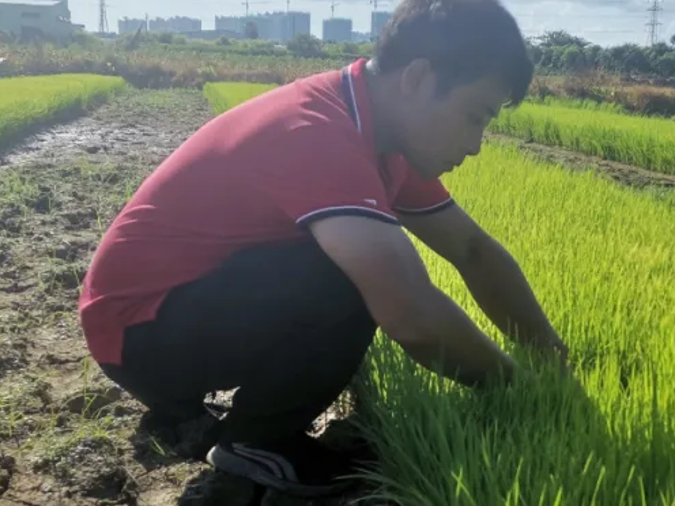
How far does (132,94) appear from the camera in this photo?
857 inches

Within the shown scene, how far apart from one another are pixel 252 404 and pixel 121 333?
0.32 m

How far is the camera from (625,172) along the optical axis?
886 centimetres

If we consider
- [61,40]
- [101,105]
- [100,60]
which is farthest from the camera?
[61,40]

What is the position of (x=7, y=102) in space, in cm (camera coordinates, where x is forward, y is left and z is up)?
(1087, 372, 168)

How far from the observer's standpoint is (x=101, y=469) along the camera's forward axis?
2139mm

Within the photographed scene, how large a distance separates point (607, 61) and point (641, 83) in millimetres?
9282

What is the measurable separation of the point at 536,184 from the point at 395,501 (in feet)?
12.3

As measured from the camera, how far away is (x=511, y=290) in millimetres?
2118

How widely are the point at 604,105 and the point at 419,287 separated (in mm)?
17504

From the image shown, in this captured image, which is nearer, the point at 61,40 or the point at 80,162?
the point at 80,162

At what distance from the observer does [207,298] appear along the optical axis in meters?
1.86

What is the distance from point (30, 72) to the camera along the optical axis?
92.5 ft

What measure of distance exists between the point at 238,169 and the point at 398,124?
13.0 inches

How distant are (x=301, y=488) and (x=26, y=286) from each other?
2.39m

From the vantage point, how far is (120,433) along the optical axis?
7.77ft

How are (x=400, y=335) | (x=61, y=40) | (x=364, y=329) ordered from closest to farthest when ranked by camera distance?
(x=400, y=335), (x=364, y=329), (x=61, y=40)

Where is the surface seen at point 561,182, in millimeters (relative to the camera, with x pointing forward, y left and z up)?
(5461, -1392, 434)

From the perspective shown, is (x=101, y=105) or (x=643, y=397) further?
(x=101, y=105)

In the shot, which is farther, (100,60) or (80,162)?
(100,60)

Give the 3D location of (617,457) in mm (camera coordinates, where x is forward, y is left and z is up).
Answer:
(1457, -478, -350)

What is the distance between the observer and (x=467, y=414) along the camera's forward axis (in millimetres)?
1704

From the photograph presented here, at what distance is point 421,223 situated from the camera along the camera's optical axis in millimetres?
2142
